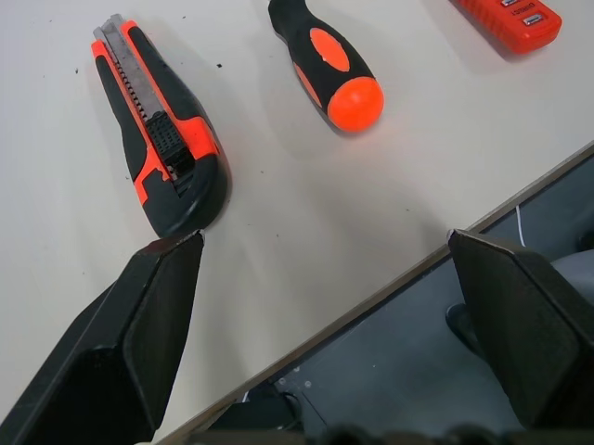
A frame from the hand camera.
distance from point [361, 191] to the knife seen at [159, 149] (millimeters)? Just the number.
76
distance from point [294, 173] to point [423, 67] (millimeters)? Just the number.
68
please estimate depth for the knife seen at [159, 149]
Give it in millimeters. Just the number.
136
